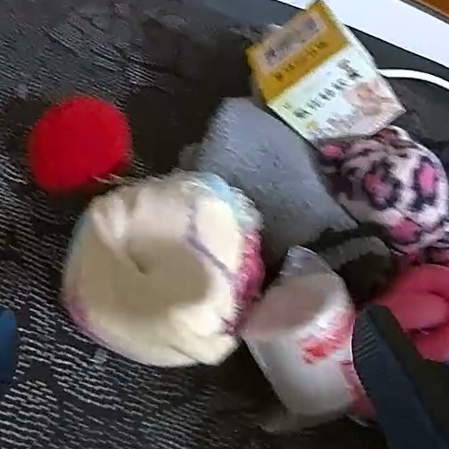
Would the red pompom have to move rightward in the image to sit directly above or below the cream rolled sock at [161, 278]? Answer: yes
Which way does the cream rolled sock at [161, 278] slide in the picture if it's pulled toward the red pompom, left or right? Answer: left
